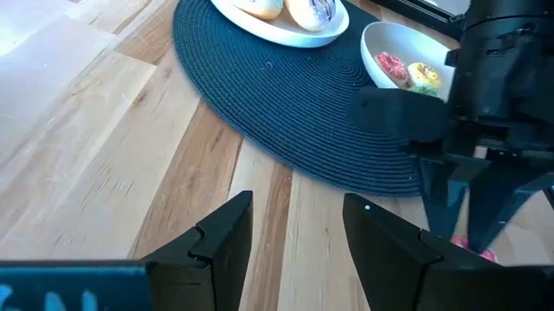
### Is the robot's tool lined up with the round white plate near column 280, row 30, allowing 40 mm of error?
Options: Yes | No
No

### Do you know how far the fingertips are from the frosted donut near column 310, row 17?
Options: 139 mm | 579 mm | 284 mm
284 mm

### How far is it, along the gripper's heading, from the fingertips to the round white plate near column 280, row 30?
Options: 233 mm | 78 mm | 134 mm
233 mm

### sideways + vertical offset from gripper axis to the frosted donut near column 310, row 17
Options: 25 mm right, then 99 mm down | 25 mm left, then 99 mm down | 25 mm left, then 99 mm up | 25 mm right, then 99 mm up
25 mm right, then 99 mm up

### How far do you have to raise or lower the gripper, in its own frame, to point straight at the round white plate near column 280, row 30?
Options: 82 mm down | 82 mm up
82 mm up

